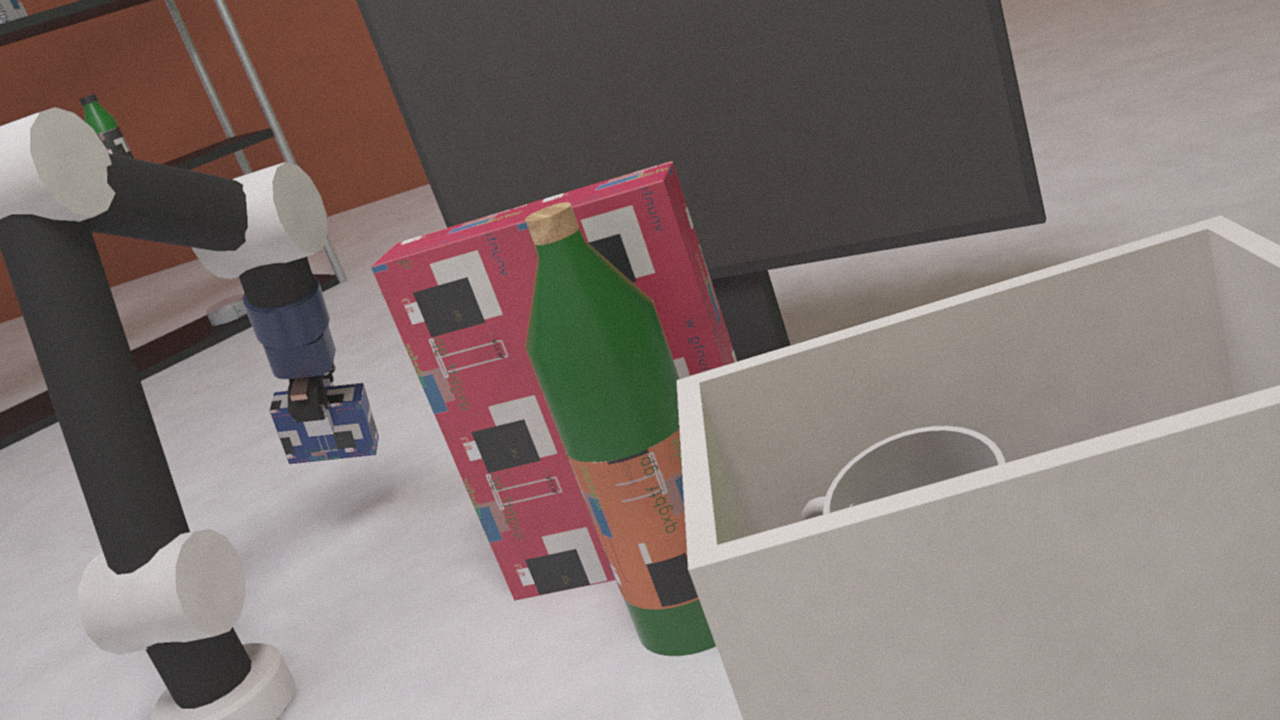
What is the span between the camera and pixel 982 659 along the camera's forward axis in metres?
0.463

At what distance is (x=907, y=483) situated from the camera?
23.45 inches

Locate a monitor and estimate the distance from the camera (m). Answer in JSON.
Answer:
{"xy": [734, 118], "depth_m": 1.004}

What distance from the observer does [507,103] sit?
3.582 ft

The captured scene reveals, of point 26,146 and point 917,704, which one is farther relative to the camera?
point 26,146

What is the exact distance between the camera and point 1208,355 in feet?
2.018

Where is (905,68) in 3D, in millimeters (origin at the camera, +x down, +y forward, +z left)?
(-236, 924, -215)

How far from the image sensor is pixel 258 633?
1015 millimetres

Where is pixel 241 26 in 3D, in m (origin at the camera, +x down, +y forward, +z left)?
(-0.898, 3.073, 1.073)

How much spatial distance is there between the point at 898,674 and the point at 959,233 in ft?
1.900

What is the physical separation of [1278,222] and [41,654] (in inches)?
50.60

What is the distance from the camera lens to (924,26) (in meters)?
0.903

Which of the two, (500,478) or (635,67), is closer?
(500,478)

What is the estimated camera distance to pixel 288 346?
1019 mm

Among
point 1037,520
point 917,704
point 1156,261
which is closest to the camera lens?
point 1037,520

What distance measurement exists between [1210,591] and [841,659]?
0.147 m

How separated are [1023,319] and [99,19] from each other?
3120mm

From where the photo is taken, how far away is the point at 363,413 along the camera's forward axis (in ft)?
3.615
